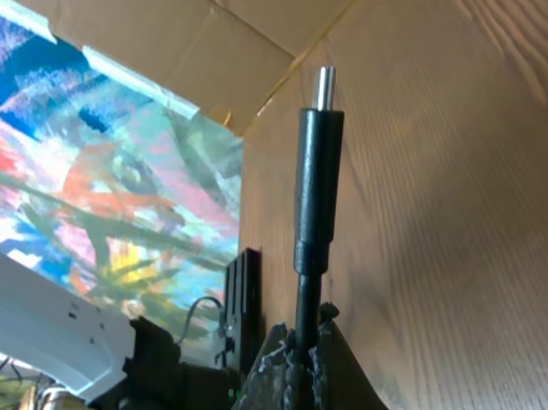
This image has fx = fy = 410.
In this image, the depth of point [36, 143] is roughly 917 mm.
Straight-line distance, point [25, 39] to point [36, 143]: 246 mm.
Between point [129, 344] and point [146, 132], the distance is 606 mm.
